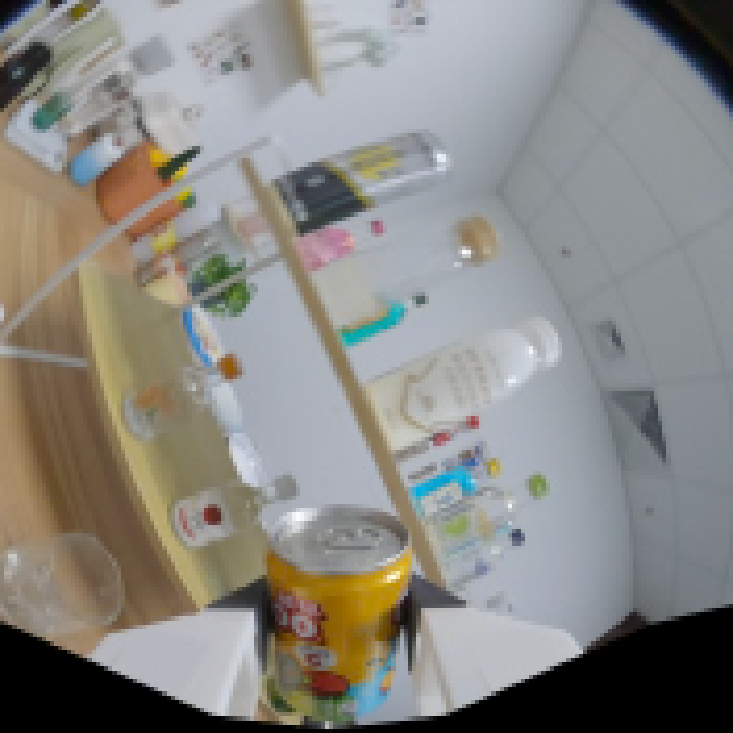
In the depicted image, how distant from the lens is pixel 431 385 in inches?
9.07

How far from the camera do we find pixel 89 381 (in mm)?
391

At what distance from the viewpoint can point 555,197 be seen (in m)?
1.724

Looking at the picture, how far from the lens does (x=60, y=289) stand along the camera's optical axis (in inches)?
14.96

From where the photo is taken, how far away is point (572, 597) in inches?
75.01

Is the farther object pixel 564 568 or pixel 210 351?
pixel 564 568

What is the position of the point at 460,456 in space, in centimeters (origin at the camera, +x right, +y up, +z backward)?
(55.1, -50.7, -202.0)

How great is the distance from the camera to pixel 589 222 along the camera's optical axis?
5.144 feet

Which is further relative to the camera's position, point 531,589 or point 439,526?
point 531,589

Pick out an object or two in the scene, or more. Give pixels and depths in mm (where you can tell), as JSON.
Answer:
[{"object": "large white bottle", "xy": [476, 376], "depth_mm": 231}, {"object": "dark-labelled clear bottle", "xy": [360, 185]}, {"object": "red label", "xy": [218, 518], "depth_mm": 219}, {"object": "empty clear glass", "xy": [56, 580]}, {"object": "light wooden shelf", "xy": [331, 331], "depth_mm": 219}, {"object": "yellow drink can", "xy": [339, 610], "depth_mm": 86}]

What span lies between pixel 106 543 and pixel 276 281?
6.467ft

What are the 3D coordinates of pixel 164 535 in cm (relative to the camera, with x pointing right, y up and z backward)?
(-14.0, -11.7, -20.6)

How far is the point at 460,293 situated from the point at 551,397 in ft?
2.831

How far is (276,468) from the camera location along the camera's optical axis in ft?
6.490

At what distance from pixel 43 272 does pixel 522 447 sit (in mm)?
2281

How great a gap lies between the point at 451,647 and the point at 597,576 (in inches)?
115.03

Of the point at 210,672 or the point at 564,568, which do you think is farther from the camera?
the point at 564,568

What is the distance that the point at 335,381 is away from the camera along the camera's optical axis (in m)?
2.049
